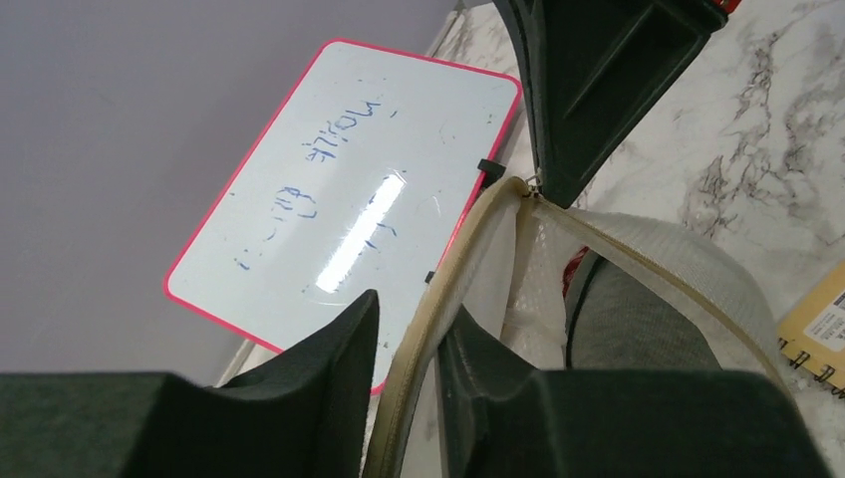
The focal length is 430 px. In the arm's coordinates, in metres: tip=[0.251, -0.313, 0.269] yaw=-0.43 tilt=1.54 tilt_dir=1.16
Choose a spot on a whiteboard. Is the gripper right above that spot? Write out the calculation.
Whiteboard: at (336, 213)
Spot straight below the gripper: (613, 443)
Error right in the image: about -0.217 m
Error up in the image: about 0.260 m
Image right, in the arm's axes = (cos(yaw), sin(yaw)) = (cos(-0.43), sin(-0.43)) = (0.909, -0.417)
Image up, in the arm's axes = (-sin(yaw), cos(yaw)) = (0.417, 0.909)
Move = error right * image right + error up * image up = -0.217 * (0.909, -0.417) + 0.260 * (0.417, 0.909) = (-0.089, 0.327) m
Target = tip + move = (0.251, -0.313) + (-0.089, 0.327) = (0.162, 0.014) m
Length of the move = sqrt((-0.089)^2 + 0.327^2) = 0.339 m
Lined up (within 0.02 m)? 0.339 >= 0.02, so no
